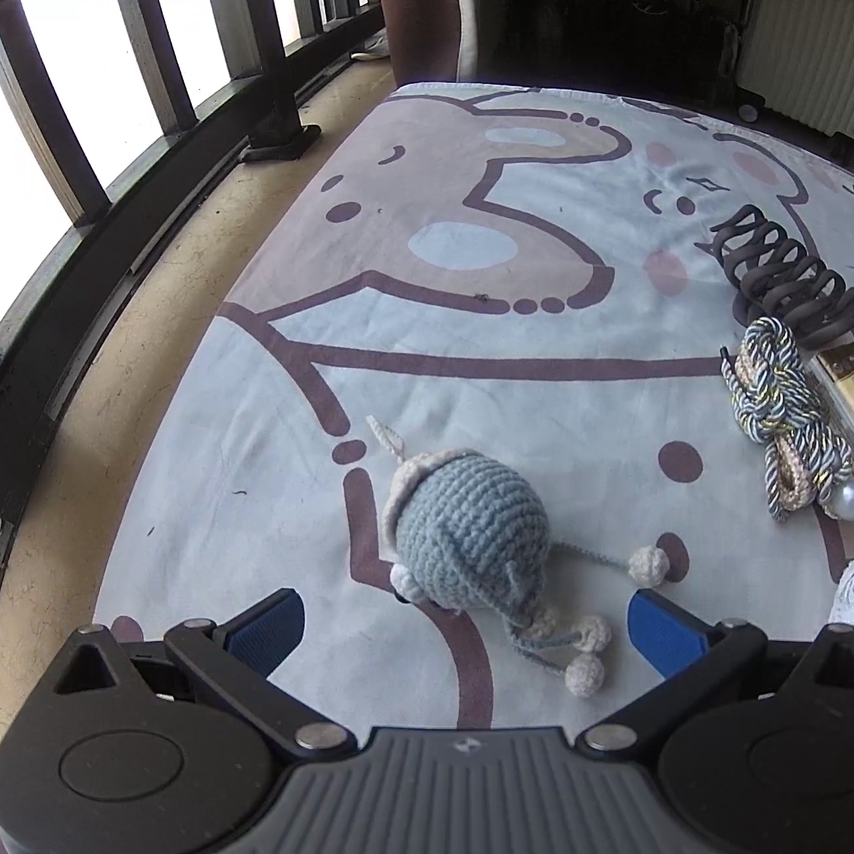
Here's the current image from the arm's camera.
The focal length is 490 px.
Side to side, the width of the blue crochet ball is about 0.05 m.
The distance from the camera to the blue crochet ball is 0.14 m.
